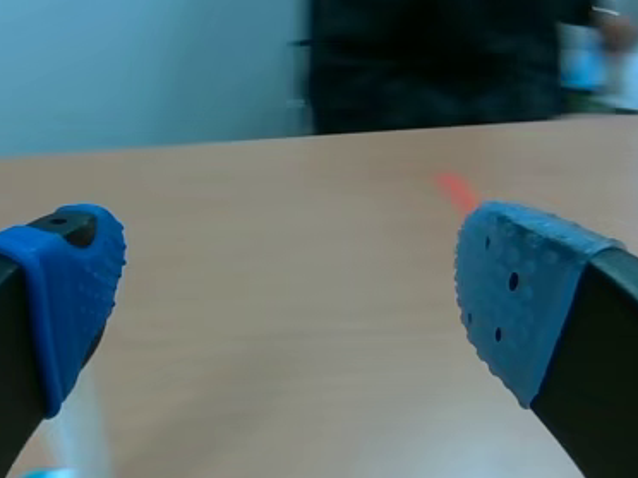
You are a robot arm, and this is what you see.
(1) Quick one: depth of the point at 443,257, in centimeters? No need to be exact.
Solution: 50 centimeters
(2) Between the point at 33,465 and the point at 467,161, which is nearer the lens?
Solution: the point at 33,465
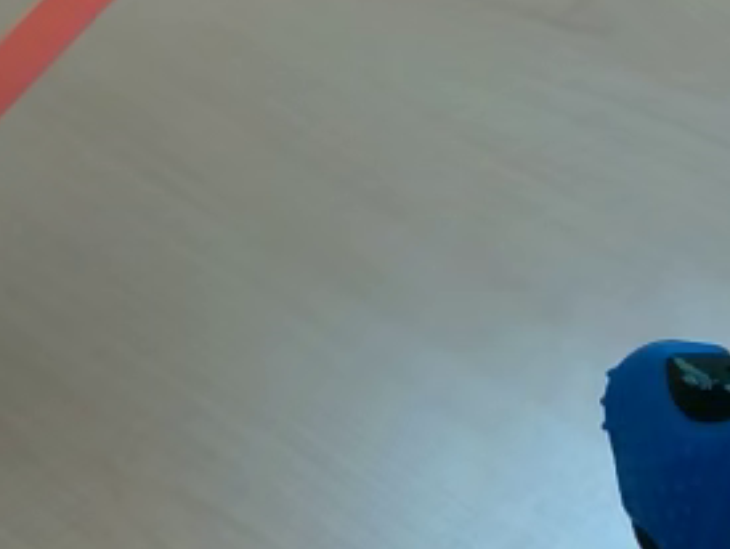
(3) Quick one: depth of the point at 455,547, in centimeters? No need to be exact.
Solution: 29 centimeters
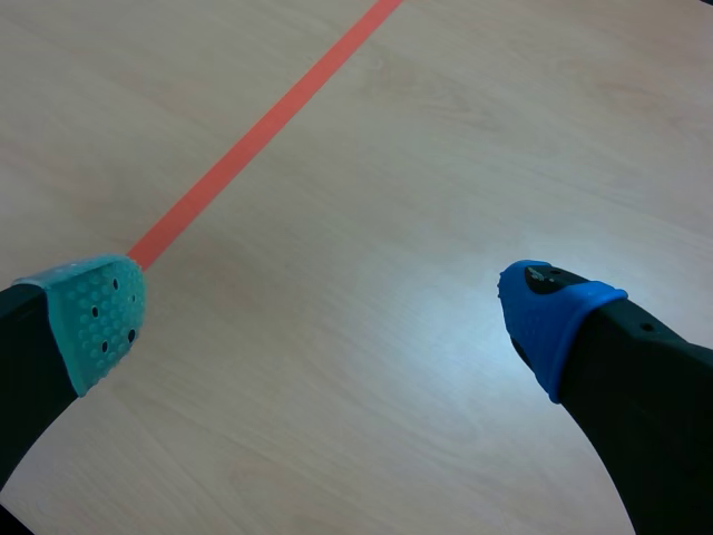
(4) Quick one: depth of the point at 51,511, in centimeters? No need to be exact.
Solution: 24 centimeters
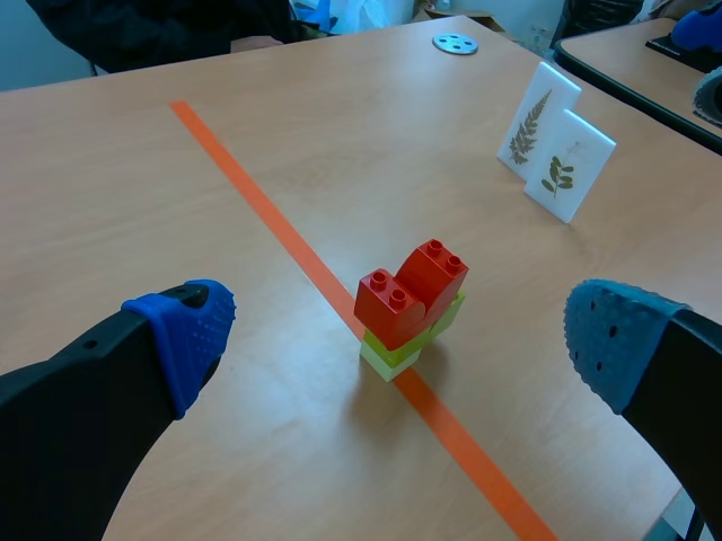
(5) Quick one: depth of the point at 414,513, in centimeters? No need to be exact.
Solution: 26 centimeters
